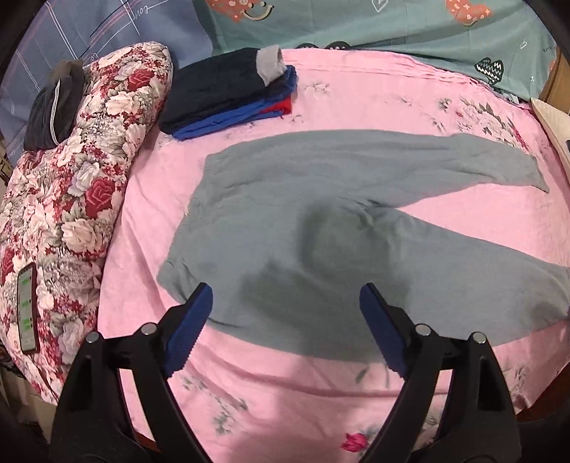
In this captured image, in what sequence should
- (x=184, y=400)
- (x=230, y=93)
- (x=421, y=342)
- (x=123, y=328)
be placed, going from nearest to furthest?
(x=421, y=342) < (x=184, y=400) < (x=123, y=328) < (x=230, y=93)

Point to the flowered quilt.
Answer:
[71, 185]

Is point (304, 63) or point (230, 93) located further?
point (304, 63)

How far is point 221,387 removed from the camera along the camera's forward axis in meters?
0.18

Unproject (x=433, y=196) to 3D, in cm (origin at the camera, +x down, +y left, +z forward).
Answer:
(-4.1, -20.1, 24.5)

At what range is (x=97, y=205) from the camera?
256 mm

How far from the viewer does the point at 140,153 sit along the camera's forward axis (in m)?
0.37

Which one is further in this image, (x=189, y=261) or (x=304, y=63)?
(x=304, y=63)

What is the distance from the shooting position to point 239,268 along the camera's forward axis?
0.23 metres

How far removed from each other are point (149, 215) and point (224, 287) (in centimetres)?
18.2

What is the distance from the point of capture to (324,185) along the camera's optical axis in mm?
273

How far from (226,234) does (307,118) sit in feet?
0.76

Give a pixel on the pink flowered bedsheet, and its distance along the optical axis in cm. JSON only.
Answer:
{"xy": [356, 107], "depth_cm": 33.4}

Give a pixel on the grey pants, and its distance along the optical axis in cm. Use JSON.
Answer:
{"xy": [321, 228], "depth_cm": 24.1}

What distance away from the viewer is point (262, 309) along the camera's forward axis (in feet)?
0.69

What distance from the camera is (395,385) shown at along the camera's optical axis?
153mm

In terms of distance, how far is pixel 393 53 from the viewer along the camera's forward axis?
1.187 feet

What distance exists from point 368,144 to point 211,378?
366mm

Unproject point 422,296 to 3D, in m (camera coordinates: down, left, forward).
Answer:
(0.074, -0.146, 0.191)

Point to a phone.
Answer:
(27, 313)

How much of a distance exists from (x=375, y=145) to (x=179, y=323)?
12.73 inches
